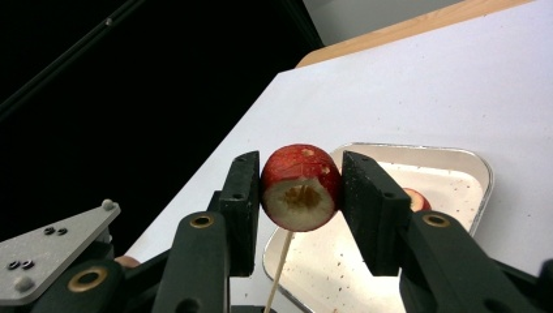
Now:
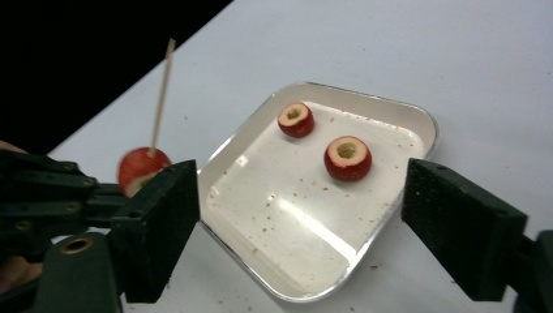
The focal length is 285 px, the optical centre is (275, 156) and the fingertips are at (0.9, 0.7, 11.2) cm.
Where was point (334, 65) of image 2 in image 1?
[375, 122]
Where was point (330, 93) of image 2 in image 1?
[376, 149]
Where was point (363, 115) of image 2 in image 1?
[413, 165]
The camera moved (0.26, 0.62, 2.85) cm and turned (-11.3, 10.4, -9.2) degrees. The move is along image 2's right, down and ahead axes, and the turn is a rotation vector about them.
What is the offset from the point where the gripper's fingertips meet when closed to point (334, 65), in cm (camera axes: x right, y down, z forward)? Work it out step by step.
Match in image 1: (375, 122)
Lens distortion: small
Corrected for the turn = (375, 122) rotated by (11.3, -10.4, 9.2) degrees = (331, 79)
Disparity in y = 79 − 65 = 14 px
Pixels from centre = 79 − 156 = -77 px
Depth = (focal length × move down − pixels from centre × move ahead) ÷ disparity = (285 × 0.62 − (-77) × 2.85) ÷ 14 = (176.7 − (-219.45)) ÷ 14 = 396.15 ÷ 14 = 28.3 cm
Right of the camera = (x − centre x) × depth ÷ focal length = (334 − 275) × 28.3 ÷ 285 = 5.9 cm
Down from the camera = (y − centre y) × depth ÷ focal length = (65 − 156) × 28.3 ÷ 285 = -9.0 cm
Offset = (right, down, depth) − fingertips = (5.9, -9.0, 28.3) − (0.9, 0.7, 11.2) = (5.0, -9.7, 17.1) cm
Between the fingers? no
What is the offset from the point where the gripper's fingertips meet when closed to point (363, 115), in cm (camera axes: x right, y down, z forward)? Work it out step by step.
Match in image 1: (413, 165)
Lens distortion: small
Corrected for the turn = (413, 165) rotated by (11.3, -10.4, 9.2) degrees = (356, 127)
Disparity in y = 127 − 115 = 12 px
Pixels from centre = 127 − 156 = -29 px
Depth = (focal length × move down − pixels from centre × move ahead) ÷ disparity = (285 × 0.62 − (-29) × 2.85) ÷ 12 = (176.7 − (-82.65)) ÷ 12 = 259.35 ÷ 12 = 21.6 cm
Right of the camera = (x − centre x) × depth ÷ focal length = (363 − 275) × 21.6 ÷ 285 = 6.7 cm
Down from the camera = (y − centre y) × depth ÷ focal length = (115 − 156) × 21.6 ÷ 285 = -3.1 cm
Offset = (right, down, depth) − fingertips = (6.7, -3.1, 21.6) − (0.9, 0.7, 11.2) = (5.8, -3.8, 10.4) cm
Between the fingers? no
